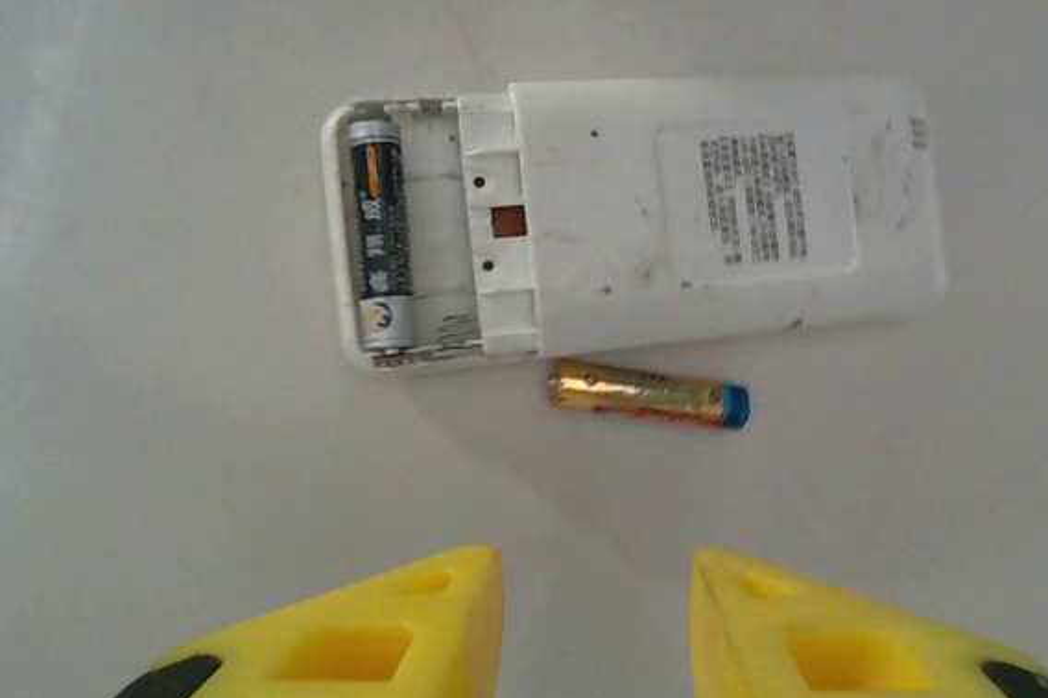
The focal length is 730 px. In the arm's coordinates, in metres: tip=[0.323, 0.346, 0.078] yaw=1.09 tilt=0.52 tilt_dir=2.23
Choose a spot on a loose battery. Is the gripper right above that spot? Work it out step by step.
Loose battery: at (650, 396)
Going straight down, the gripper lands at: (529, 481)
Gap right in the picture: about 0.024 m
Gap up in the picture: about 0.018 m
Picture right, in the arm's axes = (cos(yaw), sin(yaw)) = (cos(1.09), sin(1.09)) = (0.462, 0.887)
Picture up, in the arm's axes = (-sin(yaw), cos(yaw)) = (-0.887, 0.462)
Move = gap right * picture right + gap up * picture up = 0.024 * (0.462, 0.887) + 0.018 * (-0.887, 0.462) = (-0.005, 0.030) m
Goal = tip + move = (0.323, 0.346) + (-0.005, 0.030) = (0.318, 0.376) m
Distance to move = sqrt((-0.005)^2 + 0.030^2) = 0.030 m
Lined up (within 0.02 m)? 0.030 >= 0.02, so no
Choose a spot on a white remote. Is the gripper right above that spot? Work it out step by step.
White remote: at (713, 211)
Going straight down, the gripper lands at: (529, 481)
Gap right in the picture: about 0.033 m
Gap up in the picture: about 0.056 m
Picture right, in the arm's axes = (cos(yaw), sin(yaw)) = (cos(1.09), sin(1.09)) = (0.462, 0.887)
Picture up, in the arm's axes = (-sin(yaw), cos(yaw)) = (-0.887, 0.462)
Move = gap right * picture right + gap up * picture up = 0.033 * (0.462, 0.887) + 0.056 * (-0.887, 0.462) = (-0.034, 0.055) m
Goal = tip + move = (0.323, 0.346) + (-0.034, 0.055) = (0.289, 0.401) m
Distance to move = sqrt((-0.034)^2 + 0.055^2) = 0.065 m
Lined up (within 0.02 m)? 0.065 >= 0.02, so no
